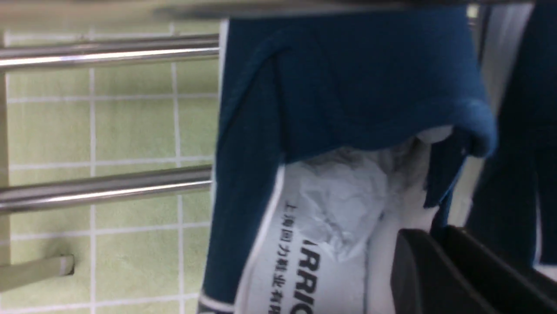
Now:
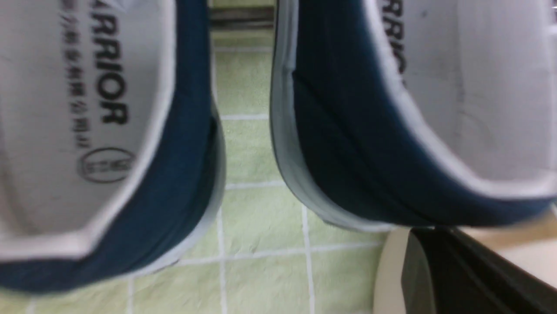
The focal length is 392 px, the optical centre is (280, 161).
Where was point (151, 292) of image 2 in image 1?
out of view
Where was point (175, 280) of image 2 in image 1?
out of view
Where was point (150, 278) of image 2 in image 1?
out of view
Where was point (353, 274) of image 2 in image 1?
out of view
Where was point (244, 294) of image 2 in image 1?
out of view
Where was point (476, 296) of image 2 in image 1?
on the gripper
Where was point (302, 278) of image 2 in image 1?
out of view
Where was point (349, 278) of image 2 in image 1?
out of view
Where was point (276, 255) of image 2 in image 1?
out of view
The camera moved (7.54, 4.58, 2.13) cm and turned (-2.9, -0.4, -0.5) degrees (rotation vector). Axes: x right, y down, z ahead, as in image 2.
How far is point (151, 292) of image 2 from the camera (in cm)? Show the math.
Same point in image 1: out of view, so can't triangulate
Depth by eye ≈ 21.5 cm
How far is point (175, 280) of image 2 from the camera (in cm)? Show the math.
Same point in image 1: out of view, so can't triangulate
Depth by eye ≈ 21.7 cm
